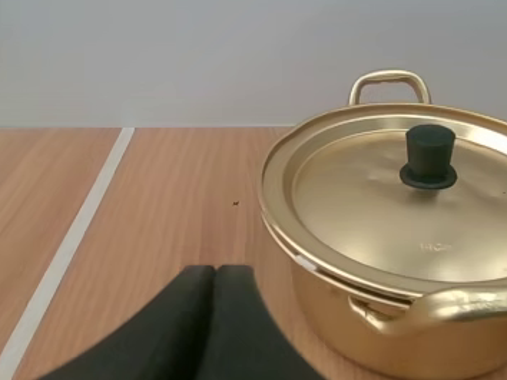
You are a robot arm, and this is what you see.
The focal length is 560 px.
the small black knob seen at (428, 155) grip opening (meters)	0.021
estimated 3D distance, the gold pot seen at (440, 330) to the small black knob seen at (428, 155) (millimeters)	81
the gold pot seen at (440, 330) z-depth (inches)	8.8
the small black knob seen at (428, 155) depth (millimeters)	264
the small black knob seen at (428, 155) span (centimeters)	3.3
